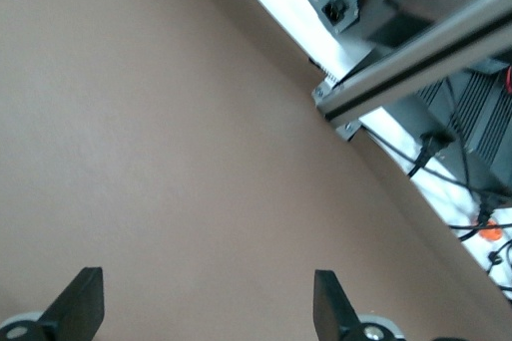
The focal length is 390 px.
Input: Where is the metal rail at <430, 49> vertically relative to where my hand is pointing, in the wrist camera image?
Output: 11.9 centimetres up
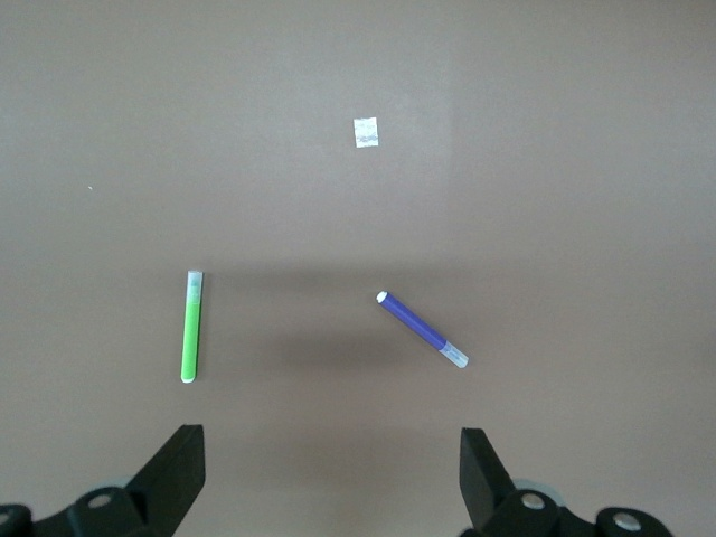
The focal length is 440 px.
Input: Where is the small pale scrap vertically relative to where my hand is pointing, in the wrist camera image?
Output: 18.7 centimetres up
